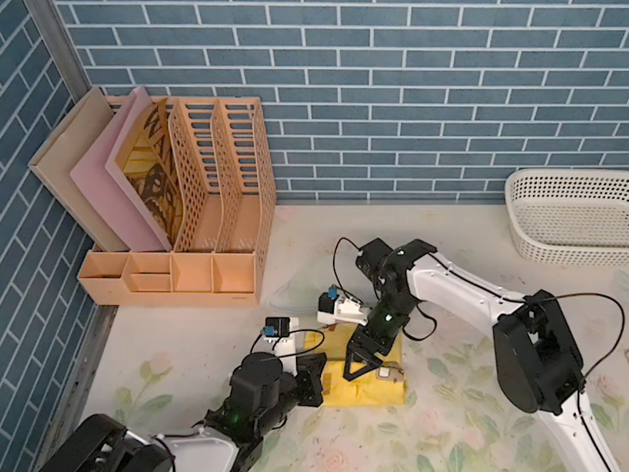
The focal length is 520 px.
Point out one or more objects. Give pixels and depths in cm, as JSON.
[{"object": "orange plastic file organizer", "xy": [223, 251], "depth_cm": 108.8}, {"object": "beige board", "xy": [54, 164], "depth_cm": 88.3}, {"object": "yellow black patterned book", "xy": [149, 159], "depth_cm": 100.6}, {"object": "white perforated plastic basket", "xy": [558, 219], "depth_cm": 120.0}, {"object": "pink board", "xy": [102, 176], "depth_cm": 87.2}]
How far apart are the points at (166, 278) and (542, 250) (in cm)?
75.1
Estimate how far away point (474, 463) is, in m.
0.858
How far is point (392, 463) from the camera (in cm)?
86.0
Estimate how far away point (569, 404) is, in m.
0.639
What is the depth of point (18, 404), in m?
0.851
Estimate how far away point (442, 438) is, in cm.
88.5
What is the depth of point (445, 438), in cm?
88.4
